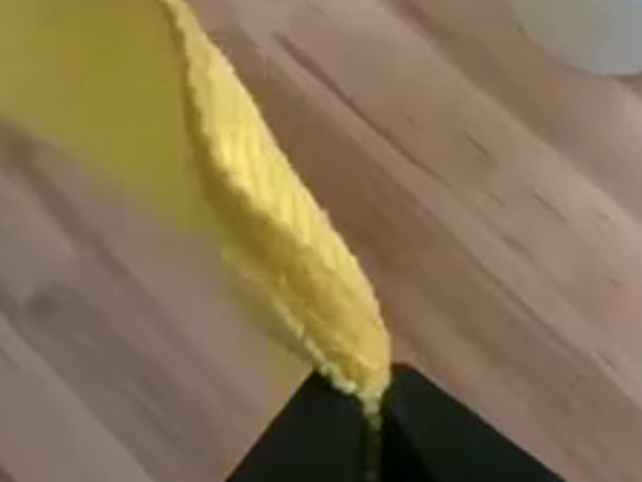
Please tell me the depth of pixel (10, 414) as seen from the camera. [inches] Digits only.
15.9

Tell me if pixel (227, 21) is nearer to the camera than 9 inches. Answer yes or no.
no

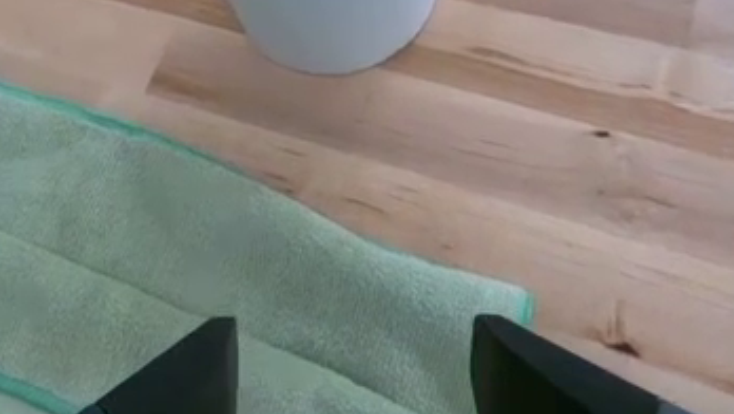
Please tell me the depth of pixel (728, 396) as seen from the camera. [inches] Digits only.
10.5

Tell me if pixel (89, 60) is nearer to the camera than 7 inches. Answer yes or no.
no

